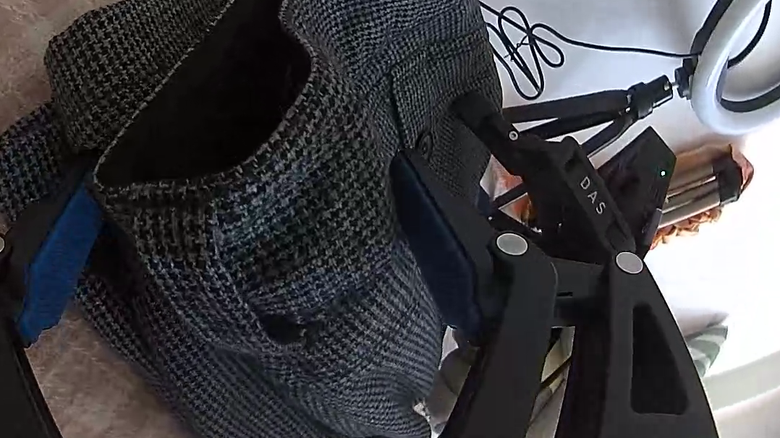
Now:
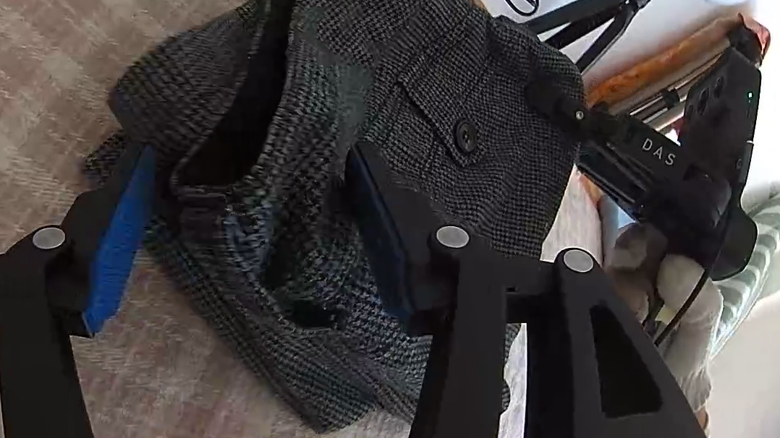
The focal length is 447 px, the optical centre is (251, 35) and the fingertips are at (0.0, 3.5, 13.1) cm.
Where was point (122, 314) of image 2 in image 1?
[54, 331]
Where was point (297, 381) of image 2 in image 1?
[212, 428]
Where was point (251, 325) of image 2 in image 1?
[191, 357]
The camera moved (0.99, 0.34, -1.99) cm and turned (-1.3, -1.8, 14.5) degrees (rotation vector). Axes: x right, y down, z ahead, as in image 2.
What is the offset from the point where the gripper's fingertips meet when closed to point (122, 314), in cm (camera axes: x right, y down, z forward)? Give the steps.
Same point in image 1: (54, 331)
Lens distortion: too large to triangulate
Estimated depth: about 12.2 cm
Right of the camera: about -4.3 cm
Down from the camera: about 9.2 cm
From the fingertips = (right, down, depth) - fingertips = (-4.3, 9.2, 12.2) - (0.0, 3.5, 13.1) = (-4.3, 5.7, -0.9) cm
Would closing now pinch that exact spot? no
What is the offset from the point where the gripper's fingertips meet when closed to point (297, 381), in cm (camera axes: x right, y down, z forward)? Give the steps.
Same point in image 1: (212, 428)
Lens distortion: too large to triangulate
Estimated depth: about 12.0 cm
Right of the camera: about 1.6 cm
Down from the camera: about 12.0 cm
From the fingertips = (right, down, depth) - fingertips = (1.6, 12.0, 12.0) - (0.0, 3.5, 13.1) = (1.6, 8.5, -1.1) cm
Would closing now pinch that exact spot? no
